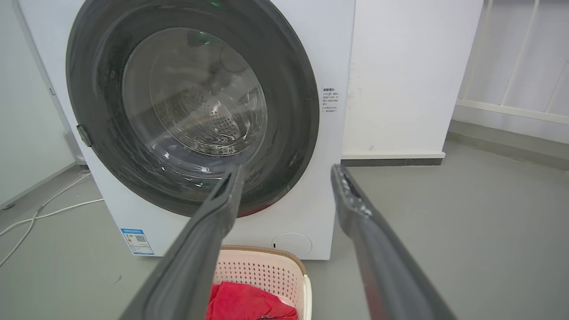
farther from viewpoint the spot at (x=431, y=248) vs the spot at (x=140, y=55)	The spot at (x=431, y=248)
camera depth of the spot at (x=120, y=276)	25.9 inches
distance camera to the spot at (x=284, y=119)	16.2 inches
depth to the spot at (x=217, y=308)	19.9 inches
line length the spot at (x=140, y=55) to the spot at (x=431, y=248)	37.2 inches
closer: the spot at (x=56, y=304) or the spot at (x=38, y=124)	The spot at (x=56, y=304)
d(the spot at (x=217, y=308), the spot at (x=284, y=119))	18.3 inches
